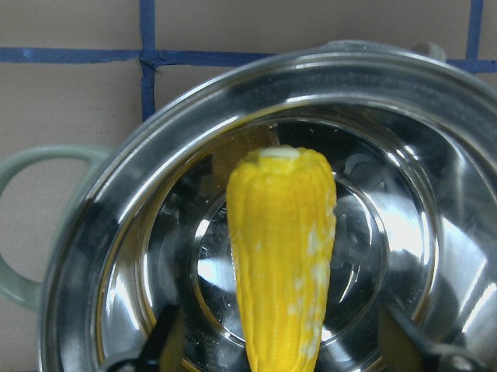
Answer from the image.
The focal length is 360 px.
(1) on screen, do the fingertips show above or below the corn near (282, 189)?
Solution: below
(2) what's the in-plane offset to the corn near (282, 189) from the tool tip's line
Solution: 0.003 m to the right, 0.055 m up
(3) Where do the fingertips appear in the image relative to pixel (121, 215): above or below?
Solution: below
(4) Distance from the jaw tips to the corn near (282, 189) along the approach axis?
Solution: 0.020 m
